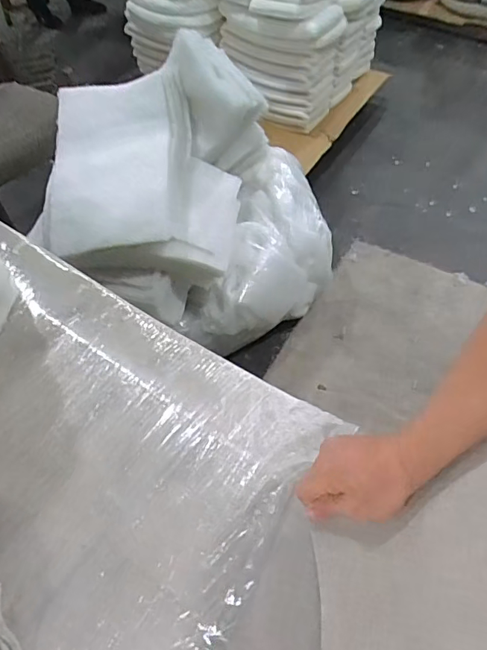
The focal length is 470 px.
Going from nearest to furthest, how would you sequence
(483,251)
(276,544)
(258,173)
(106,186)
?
(276,544), (106,186), (258,173), (483,251)

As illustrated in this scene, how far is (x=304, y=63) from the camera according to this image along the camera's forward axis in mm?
1757

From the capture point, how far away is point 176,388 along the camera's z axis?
62.6 cm

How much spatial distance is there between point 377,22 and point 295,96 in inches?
22.40

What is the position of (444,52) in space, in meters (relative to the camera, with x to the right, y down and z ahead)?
(1.029, -1.393, 2.426)

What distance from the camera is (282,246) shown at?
4.415ft

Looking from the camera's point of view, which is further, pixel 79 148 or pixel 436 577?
pixel 79 148

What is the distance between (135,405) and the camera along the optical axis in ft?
2.02

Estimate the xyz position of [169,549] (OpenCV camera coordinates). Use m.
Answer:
(-0.080, 0.243, 0.512)

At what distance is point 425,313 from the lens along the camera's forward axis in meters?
1.58

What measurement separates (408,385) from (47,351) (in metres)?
1.12

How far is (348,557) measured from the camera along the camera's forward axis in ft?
1.54

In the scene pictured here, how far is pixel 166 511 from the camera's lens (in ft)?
1.75

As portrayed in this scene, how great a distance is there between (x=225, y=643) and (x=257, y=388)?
28.1 centimetres

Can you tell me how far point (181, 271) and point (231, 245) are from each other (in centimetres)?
17.5

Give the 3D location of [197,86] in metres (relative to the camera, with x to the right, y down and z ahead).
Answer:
(-0.112, -0.581, 1.156)

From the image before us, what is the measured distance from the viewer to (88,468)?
22.47 inches

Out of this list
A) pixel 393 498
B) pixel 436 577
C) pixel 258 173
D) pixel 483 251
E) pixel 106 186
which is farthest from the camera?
pixel 483 251

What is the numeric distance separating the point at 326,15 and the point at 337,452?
5.596 ft

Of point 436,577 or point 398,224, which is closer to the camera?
point 436,577

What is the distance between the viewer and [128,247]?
42.05 inches

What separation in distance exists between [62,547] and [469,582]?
0.41 meters
